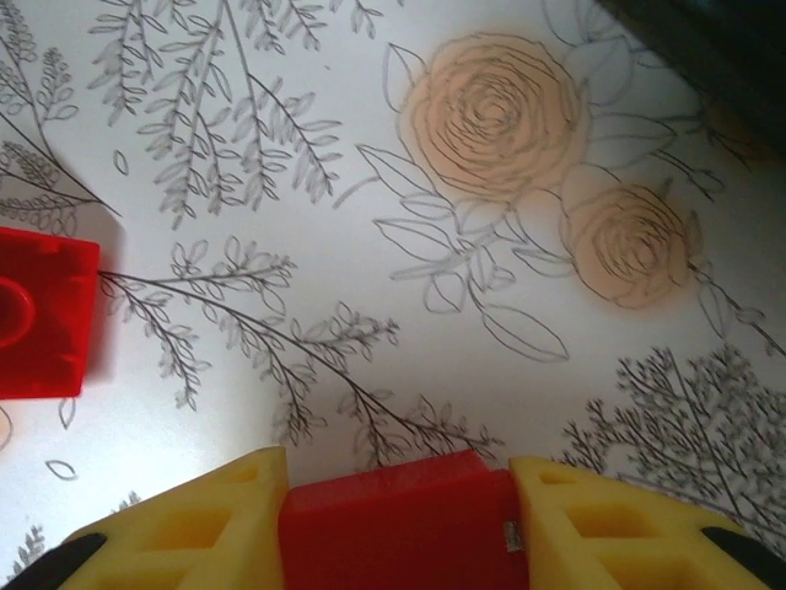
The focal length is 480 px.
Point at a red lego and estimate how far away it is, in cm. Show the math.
Location: (47, 271)
Edge pixels: (49, 236), (49, 397)
Size in the image = 397 - 236 = 161 px
Actual size ~ 3.1 cm
Distance from the camera = focal length * actual size / size in the image = 480 * 3.1 / 161 = 9.2 cm
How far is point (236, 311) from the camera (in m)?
0.103
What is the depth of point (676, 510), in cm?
6.8
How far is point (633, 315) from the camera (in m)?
0.103
